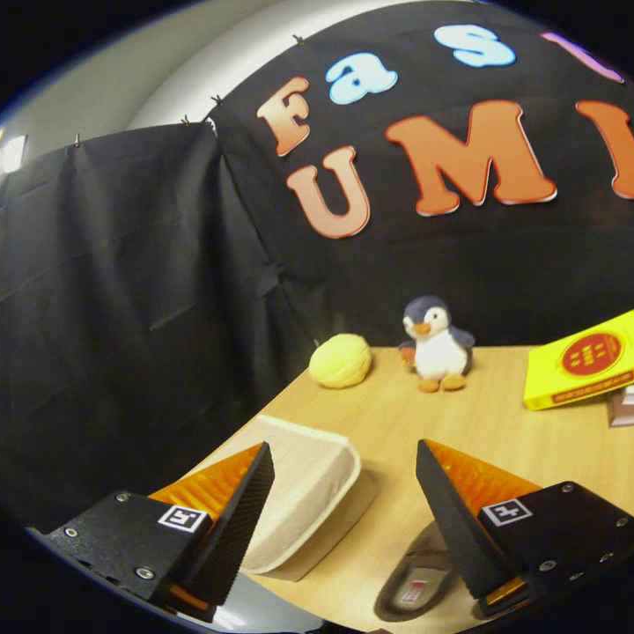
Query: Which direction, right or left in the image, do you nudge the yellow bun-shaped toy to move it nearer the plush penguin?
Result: Right.
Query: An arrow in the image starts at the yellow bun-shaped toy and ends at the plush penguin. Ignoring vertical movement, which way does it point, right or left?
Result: Right.
